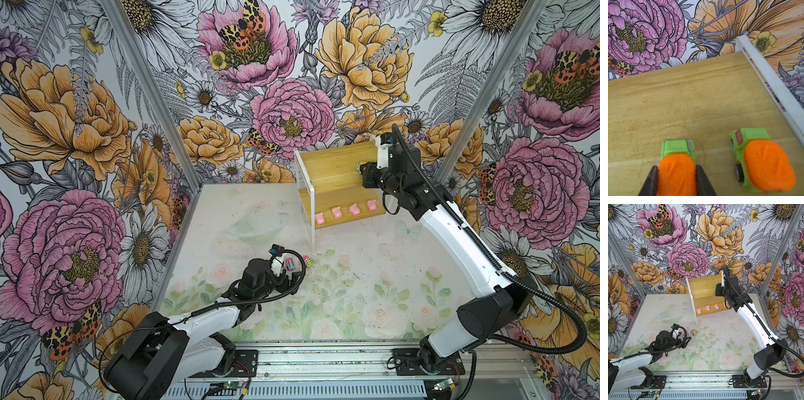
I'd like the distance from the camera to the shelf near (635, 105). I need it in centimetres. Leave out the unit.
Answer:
17.1
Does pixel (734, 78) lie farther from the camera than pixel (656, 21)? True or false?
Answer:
false
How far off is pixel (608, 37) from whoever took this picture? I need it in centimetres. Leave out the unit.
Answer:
37.2
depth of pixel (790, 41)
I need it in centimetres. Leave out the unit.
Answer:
38.0
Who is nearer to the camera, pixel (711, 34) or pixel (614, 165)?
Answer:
pixel (614, 165)
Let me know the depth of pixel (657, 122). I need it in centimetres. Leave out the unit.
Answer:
15.5
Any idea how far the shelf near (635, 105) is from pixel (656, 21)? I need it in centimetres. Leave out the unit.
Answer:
27.1
